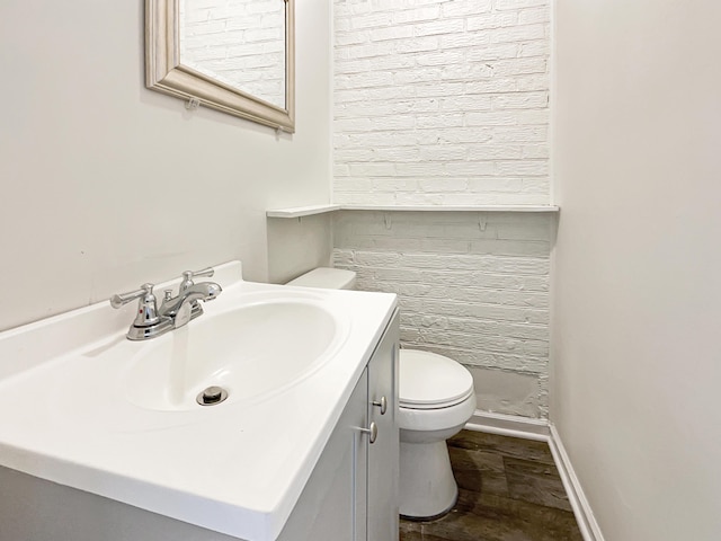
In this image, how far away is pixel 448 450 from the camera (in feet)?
5.41

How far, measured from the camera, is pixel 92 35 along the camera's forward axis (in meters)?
0.68

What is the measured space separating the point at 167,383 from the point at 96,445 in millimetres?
291

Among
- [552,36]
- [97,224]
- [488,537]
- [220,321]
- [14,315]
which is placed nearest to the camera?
[14,315]

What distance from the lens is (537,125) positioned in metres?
1.61

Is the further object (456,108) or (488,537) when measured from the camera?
(456,108)

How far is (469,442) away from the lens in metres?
1.70

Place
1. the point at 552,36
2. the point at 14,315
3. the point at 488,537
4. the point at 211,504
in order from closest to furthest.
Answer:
the point at 211,504
the point at 14,315
the point at 488,537
the point at 552,36

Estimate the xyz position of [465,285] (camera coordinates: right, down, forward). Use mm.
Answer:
(499, 72, 1759)

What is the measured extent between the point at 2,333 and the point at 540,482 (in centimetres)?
168

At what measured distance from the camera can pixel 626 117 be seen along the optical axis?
0.91m

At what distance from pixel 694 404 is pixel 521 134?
1293 mm

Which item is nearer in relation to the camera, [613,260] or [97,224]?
[97,224]

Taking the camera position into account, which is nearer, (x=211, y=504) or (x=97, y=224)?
(x=211, y=504)

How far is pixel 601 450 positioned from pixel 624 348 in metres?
0.37

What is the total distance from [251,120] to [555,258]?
1.33 meters

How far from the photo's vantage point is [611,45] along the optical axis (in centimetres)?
101

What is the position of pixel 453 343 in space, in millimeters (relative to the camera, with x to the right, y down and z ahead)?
(450, 352, 1800)

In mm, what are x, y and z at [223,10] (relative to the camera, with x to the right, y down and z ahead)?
(-382, -726, 1038)

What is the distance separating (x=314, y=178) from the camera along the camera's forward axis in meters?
1.71

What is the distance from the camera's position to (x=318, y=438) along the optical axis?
41 cm

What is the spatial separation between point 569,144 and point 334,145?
1.06m

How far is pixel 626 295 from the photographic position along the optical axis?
36.0 inches
